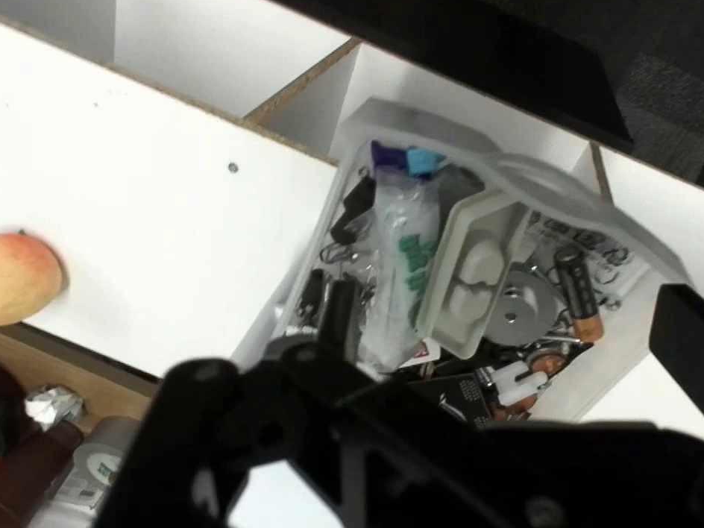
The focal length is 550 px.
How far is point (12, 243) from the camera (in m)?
0.442
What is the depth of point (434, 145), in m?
0.205
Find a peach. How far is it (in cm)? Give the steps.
Position in the image: (5, 280)
Edge pixels: (5, 233), (5, 324)
Size in pixels = 324 − 233 = 91 px
Actual size ≈ 7.4 cm
Distance = focal length × actual size / size in pixels = 550 × 7.4 / 91 = 44.7 cm
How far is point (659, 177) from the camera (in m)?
0.641
